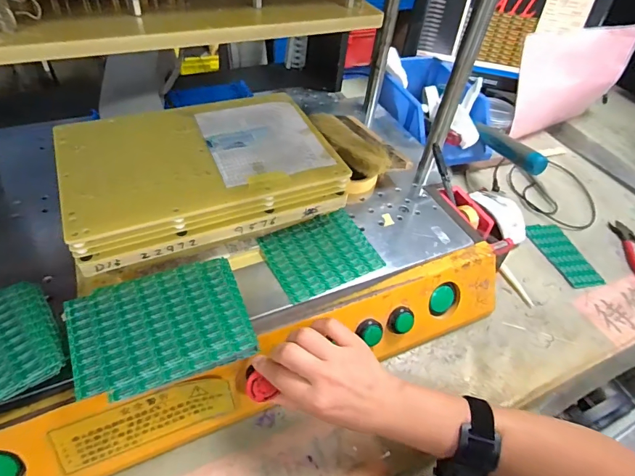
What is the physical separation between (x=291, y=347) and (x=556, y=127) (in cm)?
88.8

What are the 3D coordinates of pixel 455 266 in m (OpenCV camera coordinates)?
(0.169, 0.035, 0.499)

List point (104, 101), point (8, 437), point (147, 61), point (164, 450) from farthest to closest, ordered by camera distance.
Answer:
point (147, 61) > point (104, 101) > point (164, 450) > point (8, 437)

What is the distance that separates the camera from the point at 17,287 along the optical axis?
0.371 meters

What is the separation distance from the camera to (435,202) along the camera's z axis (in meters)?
0.570

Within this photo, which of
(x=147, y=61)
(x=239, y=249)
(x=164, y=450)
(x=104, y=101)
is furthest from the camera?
(x=147, y=61)

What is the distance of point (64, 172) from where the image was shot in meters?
0.415

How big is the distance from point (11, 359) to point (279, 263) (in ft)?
0.843

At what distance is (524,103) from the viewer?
78.6cm

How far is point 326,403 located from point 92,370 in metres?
0.194

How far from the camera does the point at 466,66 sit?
0.513m

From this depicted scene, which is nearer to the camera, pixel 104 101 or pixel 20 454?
pixel 20 454

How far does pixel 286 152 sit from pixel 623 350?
0.510m

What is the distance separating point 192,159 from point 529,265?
1.624 ft

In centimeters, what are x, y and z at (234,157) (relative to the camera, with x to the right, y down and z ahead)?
(-9.4, -9.1, 45.5)

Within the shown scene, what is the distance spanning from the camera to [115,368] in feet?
1.081

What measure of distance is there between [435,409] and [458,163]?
49.2cm

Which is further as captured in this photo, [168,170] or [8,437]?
[168,170]

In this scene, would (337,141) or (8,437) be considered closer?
(8,437)

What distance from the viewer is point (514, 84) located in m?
0.781

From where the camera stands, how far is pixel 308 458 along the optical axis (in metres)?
0.410

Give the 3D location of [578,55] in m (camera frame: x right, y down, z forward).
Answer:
(0.486, -0.340, 0.763)

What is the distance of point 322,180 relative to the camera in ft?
1.493
